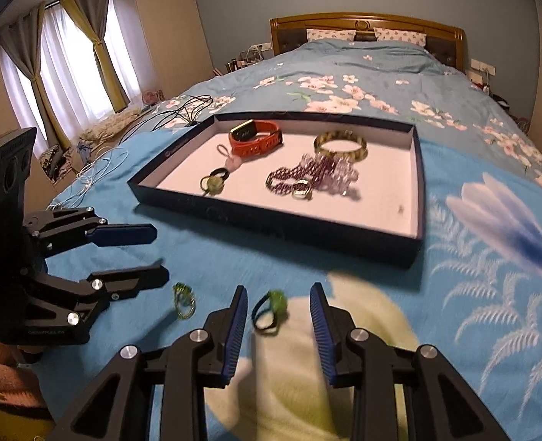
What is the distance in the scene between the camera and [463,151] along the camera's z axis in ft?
1.180

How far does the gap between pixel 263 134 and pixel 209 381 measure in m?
0.313

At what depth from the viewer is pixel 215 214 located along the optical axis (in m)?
0.195

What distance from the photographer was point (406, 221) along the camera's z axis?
169mm

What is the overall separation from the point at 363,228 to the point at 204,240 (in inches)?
5.02

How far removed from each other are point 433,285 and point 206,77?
314.9cm

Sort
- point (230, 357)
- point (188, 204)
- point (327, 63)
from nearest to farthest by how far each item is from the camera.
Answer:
point (230, 357), point (188, 204), point (327, 63)

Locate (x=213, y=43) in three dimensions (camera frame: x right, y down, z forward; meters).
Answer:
(-0.717, -2.192, 2.243)

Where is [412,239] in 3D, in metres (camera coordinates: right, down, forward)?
(0.083, 0.010, 0.120)

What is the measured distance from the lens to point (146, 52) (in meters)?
1.747

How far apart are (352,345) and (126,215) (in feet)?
0.904

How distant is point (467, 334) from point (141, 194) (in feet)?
1.063

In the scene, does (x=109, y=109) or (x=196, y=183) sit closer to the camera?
(x=196, y=183)

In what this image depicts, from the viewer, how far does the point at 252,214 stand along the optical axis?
17.3 cm

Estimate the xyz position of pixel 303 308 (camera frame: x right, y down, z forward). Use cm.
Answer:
(2.0, 5.4, 13.6)

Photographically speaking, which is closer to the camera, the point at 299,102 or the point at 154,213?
the point at 154,213

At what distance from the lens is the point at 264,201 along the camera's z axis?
0.215m

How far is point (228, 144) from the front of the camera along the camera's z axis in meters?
0.319

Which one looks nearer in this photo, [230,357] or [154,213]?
[230,357]

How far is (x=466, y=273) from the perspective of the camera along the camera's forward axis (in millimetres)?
124

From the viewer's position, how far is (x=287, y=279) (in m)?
0.154

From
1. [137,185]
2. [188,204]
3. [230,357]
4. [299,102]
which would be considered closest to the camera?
[230,357]

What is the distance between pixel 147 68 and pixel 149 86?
0.792 feet
